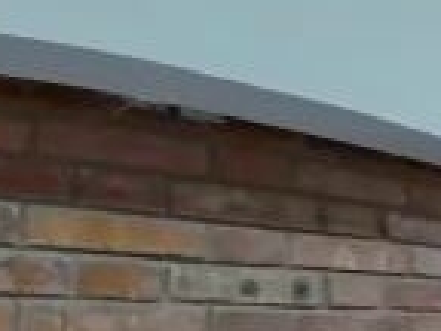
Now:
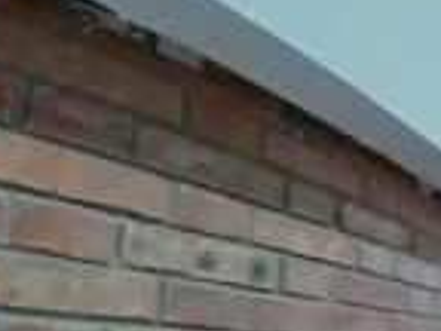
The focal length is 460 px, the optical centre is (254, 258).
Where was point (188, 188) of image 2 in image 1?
[223, 227]
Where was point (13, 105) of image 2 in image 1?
[66, 187]
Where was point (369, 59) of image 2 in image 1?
[370, 81]
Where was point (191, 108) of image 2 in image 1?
[218, 158]
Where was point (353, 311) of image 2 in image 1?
[412, 315]
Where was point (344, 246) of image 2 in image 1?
[393, 254]
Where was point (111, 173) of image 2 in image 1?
[154, 226]
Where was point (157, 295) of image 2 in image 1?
[206, 322]
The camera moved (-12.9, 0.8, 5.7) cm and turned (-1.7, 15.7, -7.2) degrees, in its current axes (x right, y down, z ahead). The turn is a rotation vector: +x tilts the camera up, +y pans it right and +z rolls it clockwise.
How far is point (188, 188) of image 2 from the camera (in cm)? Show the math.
Match in image 1: (223, 227)
Lens distortion: small
Corrected for the turn = (223, 227) rotated by (1.7, -15.7, 7.2) degrees = (96, 199)
Disparity in x = 96 − 188 = -92 px
Pixels from centre = 96 − 254 = -158 px
Depth = (focal length × move right − pixels from centre × move ahead) / disparity = (460 × (-12.9) − (-158) × 5.7) / (-92) = (-5934 − (-900.6)) / (-92) = -5033.4 / (-92) = 54.7 cm
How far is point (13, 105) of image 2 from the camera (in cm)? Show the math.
Match in image 1: (66, 187)
Lens distortion: too large to triangulate
Estimated depth ≈ 41.6 cm
